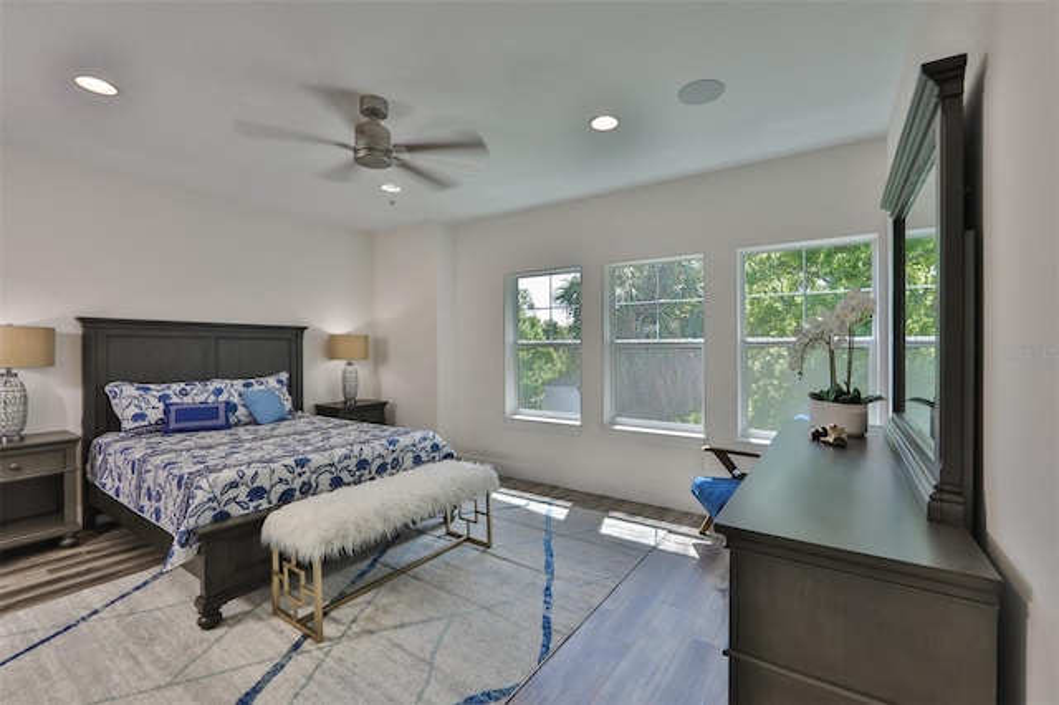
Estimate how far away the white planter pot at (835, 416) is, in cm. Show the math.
Opposite edges: (808, 415), (867, 421)
Physical size ≈ 25.4 cm
Apparent size = √((867 - 808)² + (421 - 415)²) = 59 px
Focal length ≈ 470 px
Depth = focal length × physical size / apparent size = 470 × 25.4 / 59 = 202.3 cm
